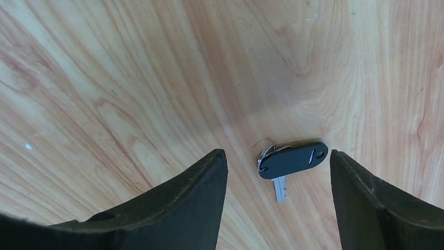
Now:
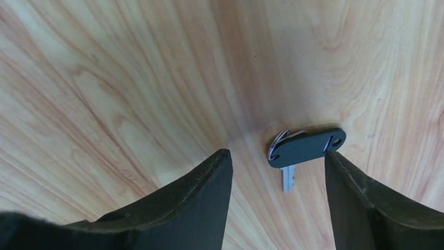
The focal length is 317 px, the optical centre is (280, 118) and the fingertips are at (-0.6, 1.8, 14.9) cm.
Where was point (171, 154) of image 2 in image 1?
[175, 168]
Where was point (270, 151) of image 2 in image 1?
[259, 163]
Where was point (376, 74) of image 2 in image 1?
[348, 94]
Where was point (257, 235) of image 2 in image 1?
[258, 245]
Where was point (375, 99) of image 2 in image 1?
[351, 116]
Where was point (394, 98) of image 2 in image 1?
[369, 114]
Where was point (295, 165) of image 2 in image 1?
[285, 176]
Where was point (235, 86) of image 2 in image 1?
[224, 109]
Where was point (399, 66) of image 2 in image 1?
[368, 86]
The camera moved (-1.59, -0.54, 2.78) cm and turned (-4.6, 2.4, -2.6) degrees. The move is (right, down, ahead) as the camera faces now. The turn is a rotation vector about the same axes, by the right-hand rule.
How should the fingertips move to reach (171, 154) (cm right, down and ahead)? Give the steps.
Match in image 1: (175, 168)
Lens distortion: small
Corrected for the turn = (175, 168) rotated by (4.6, -2.4, 2.6) degrees = (159, 138)
Shift in y = 138 - 154 = -16 px
Pixels from centre = 138 - 118 = 20 px
Depth = (focal length * move down - pixels from centre * move ahead) / shift = (317 * (-0.54) - 20 * 2.78) / (-16) = (-171.18 - 55.6) / (-16) = -226.78 / (-16) = 14.2 cm
Right of the camera = (x - centre x) * depth / focal length = (171 - 280) * 14.2 / 317 = -4.9 cm
Down from the camera = (y - centre y) * depth / focal length = (154 - 118) * 14.2 / 317 = 1.6 cm
From the fingertips = (right, down, depth) - fingertips = (-4.9, 1.6, 14.2) - (-0.6, 1.8, 14.9) = (-4.3, -0.2, -0.7) cm
If I closed now, would that point be between the fingertips? maybe
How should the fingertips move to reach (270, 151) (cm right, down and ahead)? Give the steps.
Match in image 1: (259, 163)
Lens distortion: small
Corrected for the turn = (259, 163) rotated by (4.6, -2.4, 2.6) degrees = (244, 136)
Shift in x = 244 - 270 = -26 px
Pixels from centre = 244 - 280 = -36 px
Depth = (focal length * move right - pixels from centre * move ahead) / shift = (317 * (-1.59) - (-36) * 2.78) / (-26) = (-504.03 - (-100.08)) / (-26) = -403.95 / (-26) = 15.5 cm
Right of the camera = (x - centre x) * depth / focal length = (270 - 280) * 15.5 / 317 = -0.5 cm
Down from the camera = (y - centre y) * depth / focal length = (151 - 118) * 15.5 / 317 = 1.6 cm
From the fingertips = (right, down, depth) - fingertips = (-0.5, 1.6, 15.5) - (-0.6, 1.8, 14.9) = (0.1, -0.2, 0.6) cm
If I closed now, would that point be between the fingertips? yes
